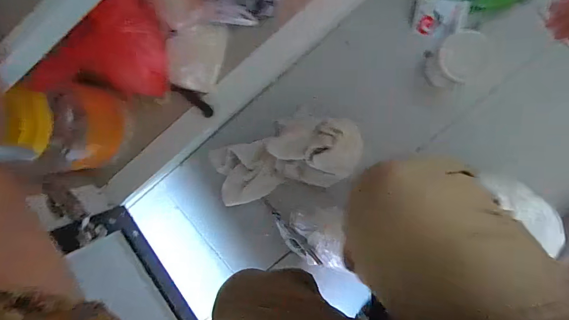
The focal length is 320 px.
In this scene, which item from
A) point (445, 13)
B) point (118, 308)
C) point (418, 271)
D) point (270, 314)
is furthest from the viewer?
point (445, 13)

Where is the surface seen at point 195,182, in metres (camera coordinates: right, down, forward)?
(-0.193, 0.049, 0.701)

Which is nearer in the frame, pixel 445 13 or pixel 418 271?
pixel 418 271

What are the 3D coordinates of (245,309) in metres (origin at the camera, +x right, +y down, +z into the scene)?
(-0.056, 0.216, 0.466)

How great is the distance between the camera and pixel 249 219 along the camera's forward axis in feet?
2.294

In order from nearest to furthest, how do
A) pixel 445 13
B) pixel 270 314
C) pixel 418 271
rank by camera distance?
1. pixel 418 271
2. pixel 270 314
3. pixel 445 13

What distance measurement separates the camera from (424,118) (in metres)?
0.621

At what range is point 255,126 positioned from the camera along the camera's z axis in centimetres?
66.7

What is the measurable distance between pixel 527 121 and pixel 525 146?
0.152 ft

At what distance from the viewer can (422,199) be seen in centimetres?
27.5

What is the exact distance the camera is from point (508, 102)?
1.942 feet

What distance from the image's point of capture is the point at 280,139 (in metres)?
0.636

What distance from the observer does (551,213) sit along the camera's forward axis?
554 mm

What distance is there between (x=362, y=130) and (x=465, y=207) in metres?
0.379

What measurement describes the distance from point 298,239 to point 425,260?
41.8 cm

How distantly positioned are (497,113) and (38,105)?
0.748 m

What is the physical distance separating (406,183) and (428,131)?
385mm

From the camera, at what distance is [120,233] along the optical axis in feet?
1.986

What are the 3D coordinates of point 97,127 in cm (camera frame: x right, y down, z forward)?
(-31.9, -5.4, 54.8)

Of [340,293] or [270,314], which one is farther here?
[340,293]

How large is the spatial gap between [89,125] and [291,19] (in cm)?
40.1

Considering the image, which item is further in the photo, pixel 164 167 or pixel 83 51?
pixel 164 167

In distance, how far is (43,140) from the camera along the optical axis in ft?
1.475
